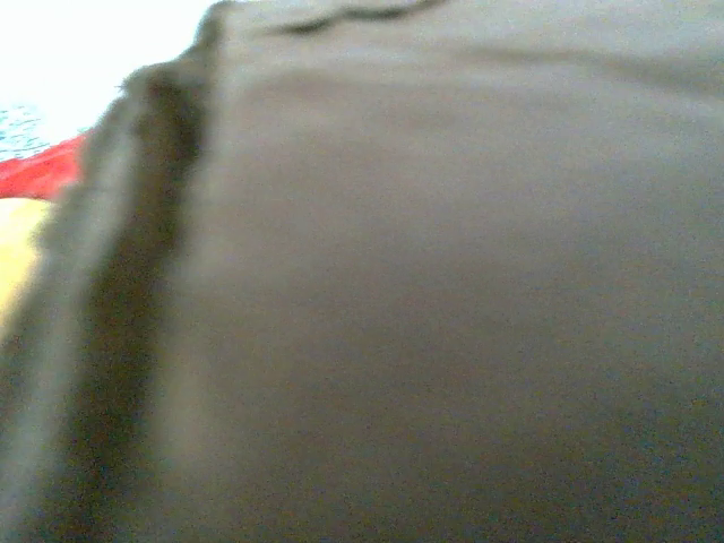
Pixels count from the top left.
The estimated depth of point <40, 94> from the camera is 145 millimetres.
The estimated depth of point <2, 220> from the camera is 126 millimetres.
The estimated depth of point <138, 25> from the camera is 152 millimetres.
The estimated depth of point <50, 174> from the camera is 130 millimetres.
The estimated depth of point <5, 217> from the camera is 126 millimetres.
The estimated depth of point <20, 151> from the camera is 143 millimetres.
